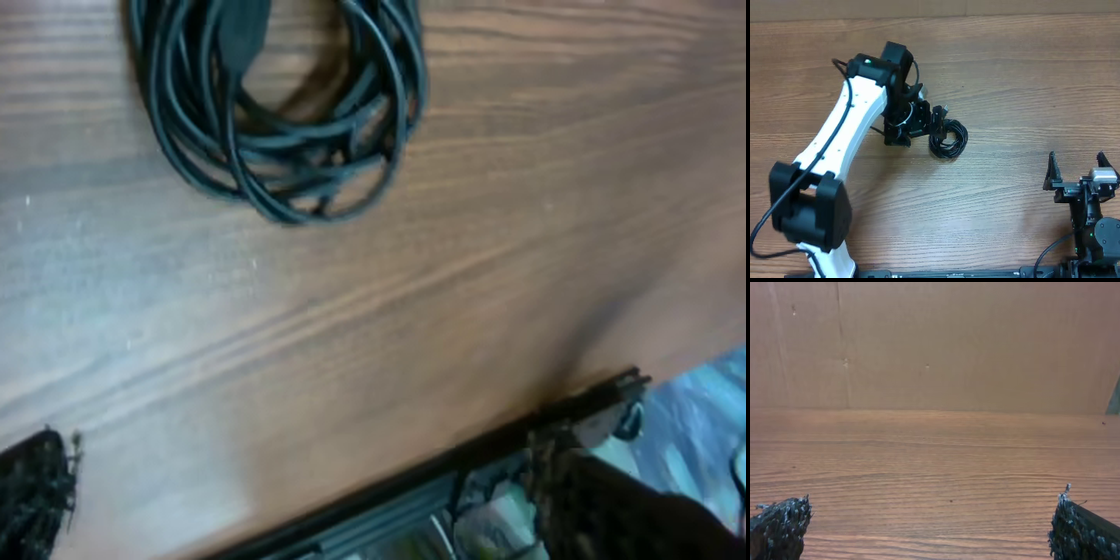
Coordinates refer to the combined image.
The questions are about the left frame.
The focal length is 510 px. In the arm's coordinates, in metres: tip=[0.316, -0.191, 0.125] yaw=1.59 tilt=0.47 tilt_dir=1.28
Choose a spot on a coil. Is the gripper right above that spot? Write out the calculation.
Coil: at (273, 94)
Spot straight below the gripper: (154, 188)
Gap right in the image ~ 0.052 m
Gap up in the image ~ 0.031 m
Image right, in the arm's axes = (cos(yaw), sin(yaw)) = (cos(1.59), sin(1.59)) = (-0.019, 1.000)
Image up, in the arm's axes = (-sin(yaw), cos(yaw)) = (-1.000, -0.019)
Move = gap right * image right + gap up * image up = 0.052 * (-0.019, 1.000) + 0.031 * (-1.000, -0.019) = (-0.032, 0.051) m
Target = tip + move = (0.316, -0.191) + (-0.032, 0.051) = (0.284, -0.140) m
Length of the move = sqrt((-0.032)**2 + 0.051**2) = 0.060 m
Lined up (within 0.02 m)? 0.060 >= 0.02, so no
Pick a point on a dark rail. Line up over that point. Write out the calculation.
Dark rail: at (465, 455)
Spot straight below the gripper: (154, 188)
Gap right in the image ~ 0.217 m
Gap up in the image ~ -0.283 m
Image right, in the arm's axes = (cos(yaw), sin(yaw)) = (cos(1.59), sin(1.59)) = (-0.019, 1.000)
Image up, in the arm's axes = (-sin(yaw), cos(yaw)) = (-1.000, -0.019)
Move = gap right * image right + gap up * image up = 0.217 * (-0.019, 1.000) + (-0.283) * (-1.000, -0.019) = (0.279, 0.222) m
Target = tip + move = (0.316, -0.191) + (0.279, 0.222) = (0.595, 0.031) m
Length of the move = sqrt(0.279**2 + 0.222**2) = 0.357 m
Already lined up (within 0.02 m)? 0.357 >= 0.02, so no
